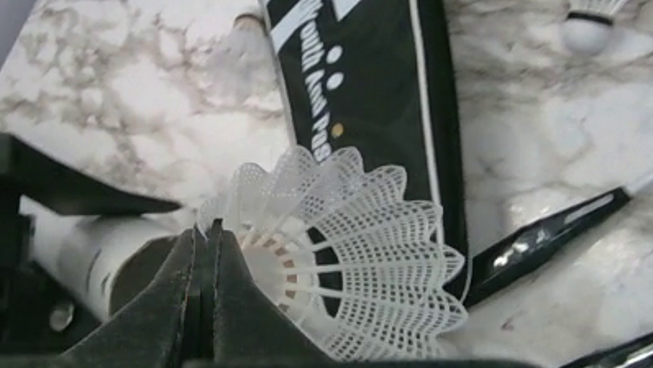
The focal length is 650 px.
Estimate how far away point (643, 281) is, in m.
0.346
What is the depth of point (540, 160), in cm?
39.8
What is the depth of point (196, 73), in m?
0.611
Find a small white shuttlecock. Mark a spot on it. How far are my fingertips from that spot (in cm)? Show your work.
Where the fingertips would meet: pixel (210, 236), depth ≈ 14.9 cm
Small white shuttlecock: pixel (337, 247), depth ≈ 18.2 cm
Ahead = object depth - fingertip depth = 18.2 - 14.9 = 3.3 cm
Right of the fingertips ≈ 3.4 cm
Down from the fingertips ≈ 0.7 cm
Total distance = sqrt(ahead^2 + right^2 + down^2) = sqrt(3.3^2 + 3.4^2 + 0.7^2) = 4.8 cm
